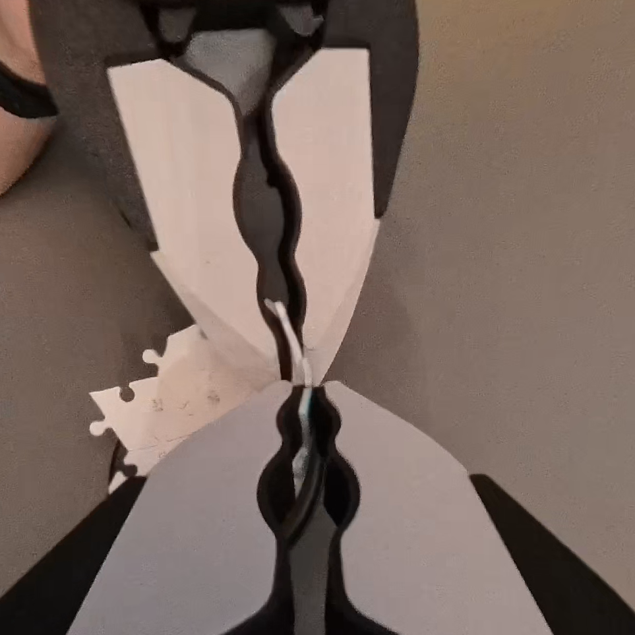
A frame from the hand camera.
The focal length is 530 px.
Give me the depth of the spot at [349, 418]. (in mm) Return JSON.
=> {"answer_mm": 110}
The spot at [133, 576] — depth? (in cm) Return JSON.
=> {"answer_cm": 7.1}
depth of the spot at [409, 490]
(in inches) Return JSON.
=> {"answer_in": 3.5}
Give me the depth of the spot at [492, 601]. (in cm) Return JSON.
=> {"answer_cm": 6.6}
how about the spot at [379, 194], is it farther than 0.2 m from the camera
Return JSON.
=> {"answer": false}
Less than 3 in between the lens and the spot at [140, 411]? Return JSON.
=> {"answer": false}
